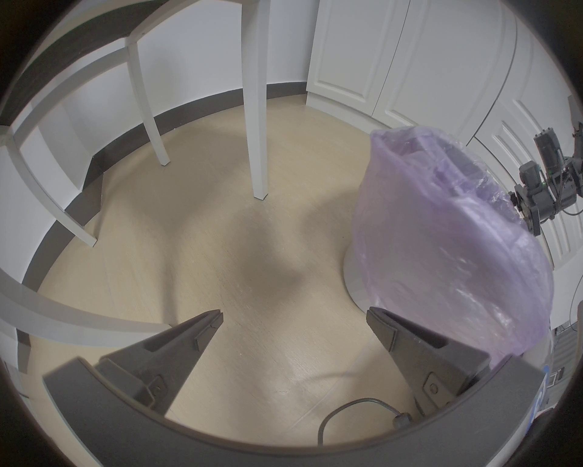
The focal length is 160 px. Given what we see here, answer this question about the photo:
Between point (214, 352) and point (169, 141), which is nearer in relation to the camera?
point (214, 352)

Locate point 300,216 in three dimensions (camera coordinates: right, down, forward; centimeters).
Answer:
(2.2, -4.0, 34.2)

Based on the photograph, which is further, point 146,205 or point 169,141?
point 169,141

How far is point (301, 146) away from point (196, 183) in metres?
0.356

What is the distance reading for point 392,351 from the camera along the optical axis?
0.062 metres

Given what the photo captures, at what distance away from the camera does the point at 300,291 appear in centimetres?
26.4

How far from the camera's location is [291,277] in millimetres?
275

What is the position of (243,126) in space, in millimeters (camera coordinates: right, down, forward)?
(-189, -436, 543)

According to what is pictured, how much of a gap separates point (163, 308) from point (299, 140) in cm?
61.4

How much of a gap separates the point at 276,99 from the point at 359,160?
701 millimetres

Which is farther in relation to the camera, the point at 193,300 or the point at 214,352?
the point at 193,300

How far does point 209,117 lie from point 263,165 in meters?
0.622

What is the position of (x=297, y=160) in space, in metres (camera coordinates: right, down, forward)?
(0.022, -0.222, 0.446)

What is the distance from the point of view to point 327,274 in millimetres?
283

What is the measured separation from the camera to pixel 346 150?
1.687 feet

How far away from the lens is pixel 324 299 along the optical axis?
25.9cm

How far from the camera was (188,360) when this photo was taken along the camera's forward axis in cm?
5.4

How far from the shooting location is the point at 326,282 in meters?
0.276

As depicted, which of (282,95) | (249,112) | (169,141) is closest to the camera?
(249,112)

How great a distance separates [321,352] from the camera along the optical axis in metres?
0.213

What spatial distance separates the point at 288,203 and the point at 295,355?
300 mm

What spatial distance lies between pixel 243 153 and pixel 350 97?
1.901 feet

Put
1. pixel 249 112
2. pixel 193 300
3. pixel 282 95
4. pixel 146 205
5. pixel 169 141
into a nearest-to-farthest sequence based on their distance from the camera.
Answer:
1. pixel 249 112
2. pixel 193 300
3. pixel 146 205
4. pixel 169 141
5. pixel 282 95
